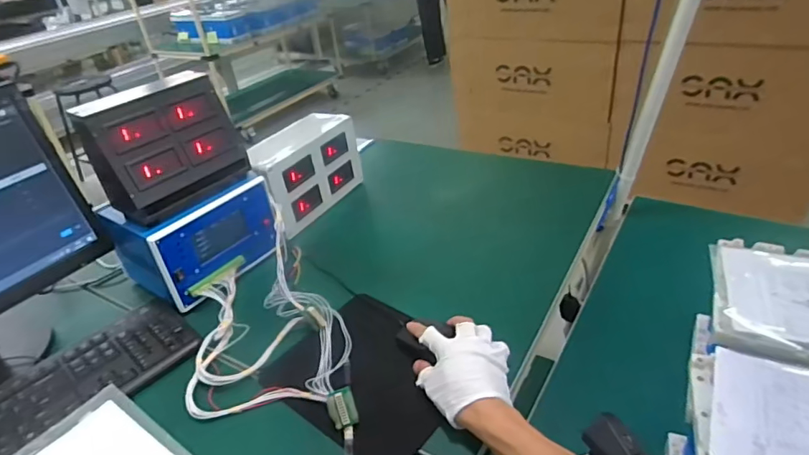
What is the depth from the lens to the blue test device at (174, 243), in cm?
82.2
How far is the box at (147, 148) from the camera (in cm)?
74.3
